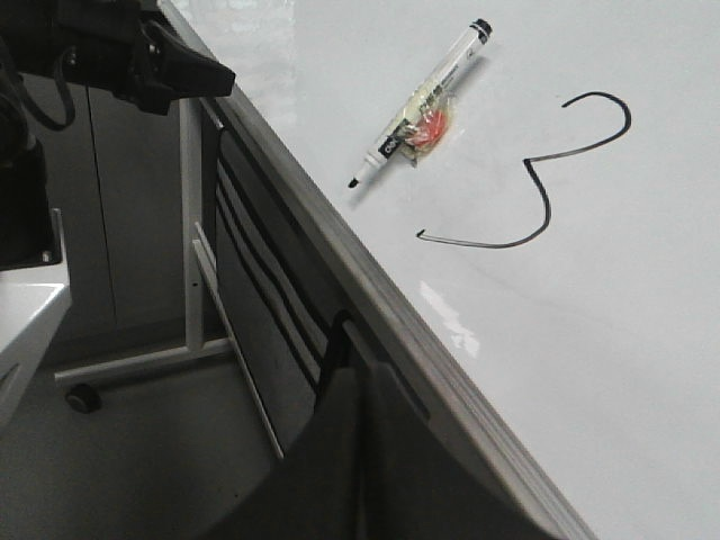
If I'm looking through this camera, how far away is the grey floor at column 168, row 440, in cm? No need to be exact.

125 cm

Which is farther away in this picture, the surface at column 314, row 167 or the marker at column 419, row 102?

the surface at column 314, row 167

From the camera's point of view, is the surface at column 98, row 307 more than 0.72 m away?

yep

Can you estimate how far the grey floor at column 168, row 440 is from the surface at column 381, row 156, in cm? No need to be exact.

110 cm

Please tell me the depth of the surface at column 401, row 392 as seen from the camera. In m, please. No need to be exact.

0.10 m

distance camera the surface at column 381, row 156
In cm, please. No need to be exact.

37 cm

